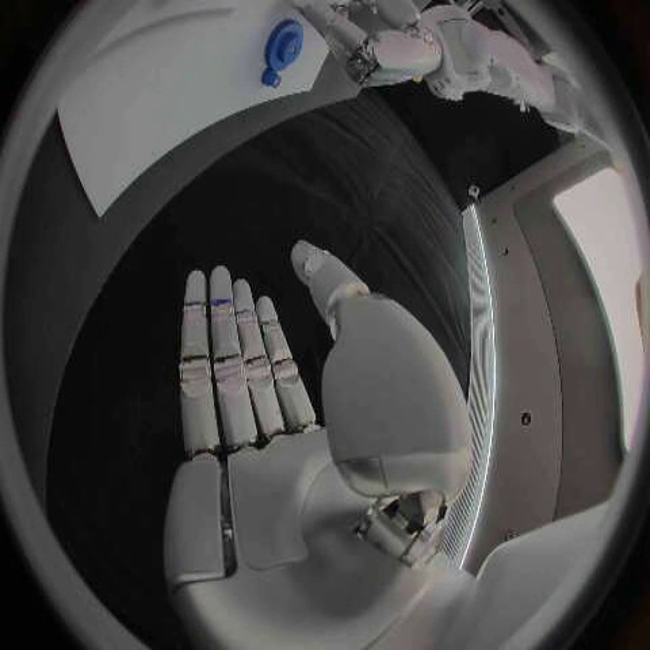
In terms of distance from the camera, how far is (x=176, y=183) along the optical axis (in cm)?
16.8

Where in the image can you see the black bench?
(205, 218)

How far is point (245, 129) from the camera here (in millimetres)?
219

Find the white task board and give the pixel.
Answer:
(150, 102)
